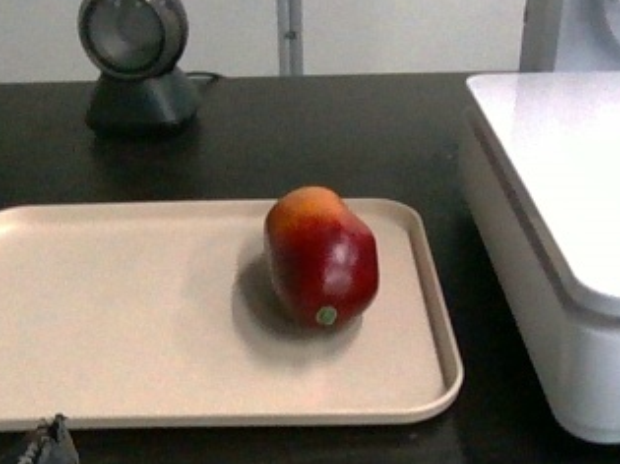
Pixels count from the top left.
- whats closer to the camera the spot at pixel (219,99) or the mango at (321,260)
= mango at (321,260)
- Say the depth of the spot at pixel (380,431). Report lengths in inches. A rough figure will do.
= 15
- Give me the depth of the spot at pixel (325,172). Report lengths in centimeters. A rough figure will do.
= 63
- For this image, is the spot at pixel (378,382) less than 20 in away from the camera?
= Yes
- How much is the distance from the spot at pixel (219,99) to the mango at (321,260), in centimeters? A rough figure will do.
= 42
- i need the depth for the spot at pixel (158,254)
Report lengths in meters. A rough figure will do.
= 0.52
